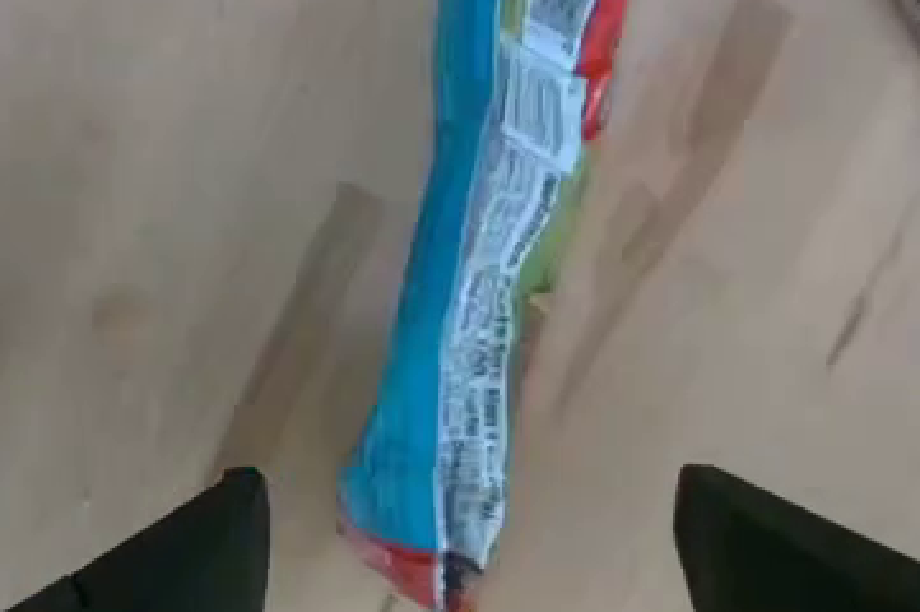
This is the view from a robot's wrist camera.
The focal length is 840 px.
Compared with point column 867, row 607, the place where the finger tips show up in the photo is higher.
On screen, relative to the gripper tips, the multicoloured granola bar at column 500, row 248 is higher.
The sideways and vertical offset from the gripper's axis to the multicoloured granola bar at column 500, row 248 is 0.4 centimeters right and 2.5 centimeters up.
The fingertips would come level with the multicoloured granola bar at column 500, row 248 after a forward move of 4.2 centimeters.
